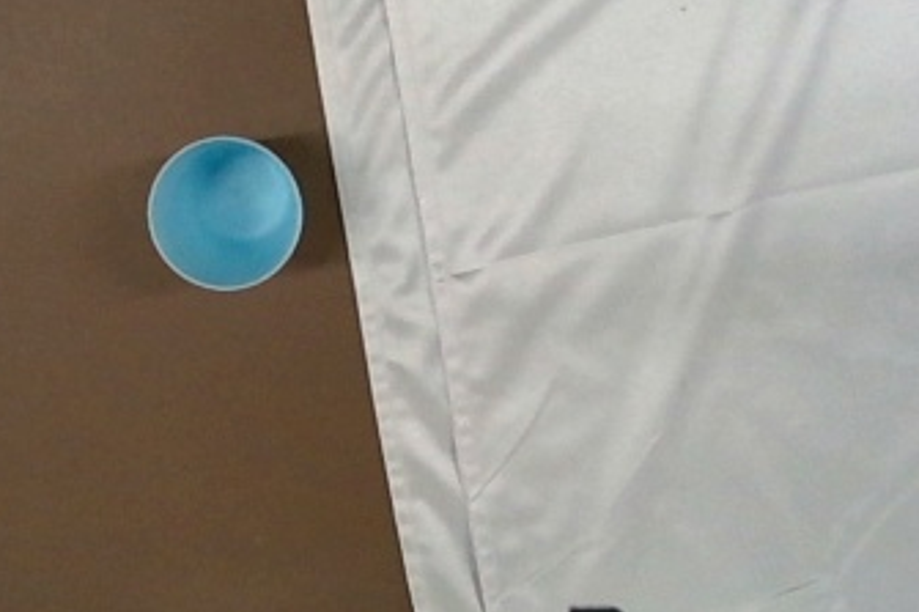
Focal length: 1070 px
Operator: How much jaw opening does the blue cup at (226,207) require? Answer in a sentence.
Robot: I'd put it at 0.083 metres.
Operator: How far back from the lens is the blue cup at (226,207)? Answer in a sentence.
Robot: The camera is 0.586 metres from the blue cup at (226,207).
